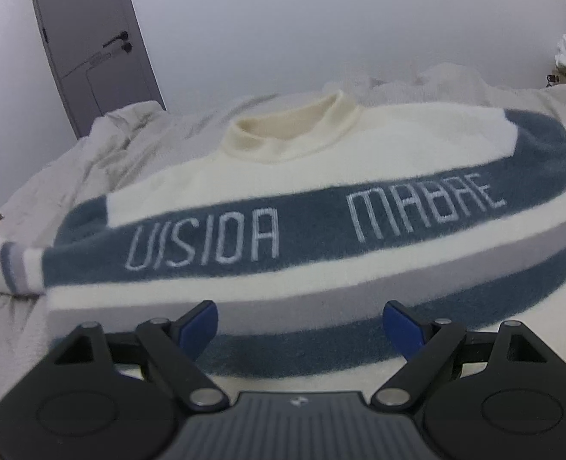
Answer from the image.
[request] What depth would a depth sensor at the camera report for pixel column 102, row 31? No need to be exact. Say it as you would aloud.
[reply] One hundred twenty centimetres.
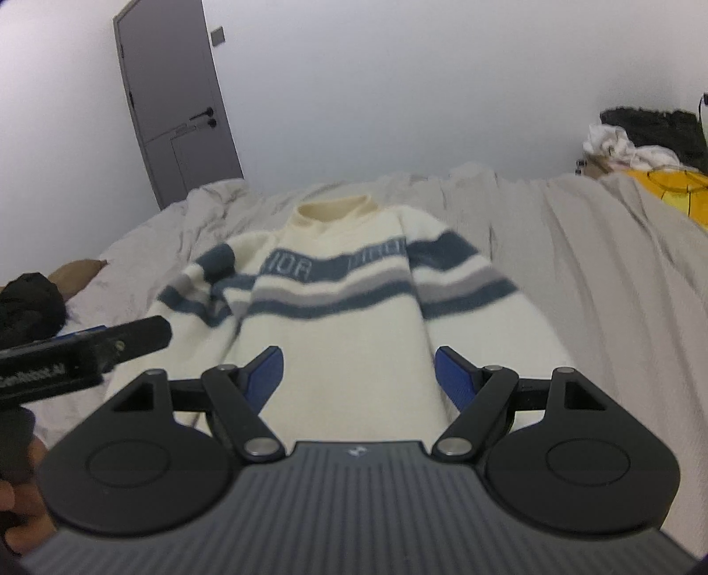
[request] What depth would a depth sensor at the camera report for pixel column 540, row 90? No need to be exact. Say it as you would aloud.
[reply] Eighty-eight centimetres.
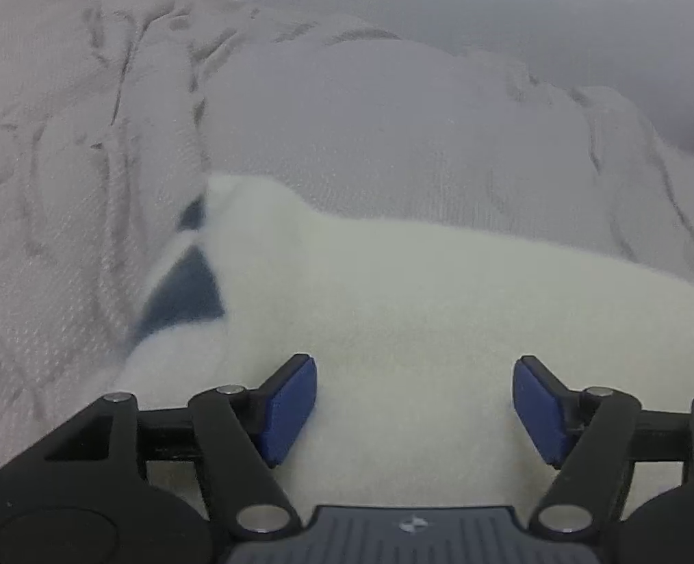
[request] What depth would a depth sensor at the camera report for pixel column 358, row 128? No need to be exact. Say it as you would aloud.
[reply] Forty-three centimetres.
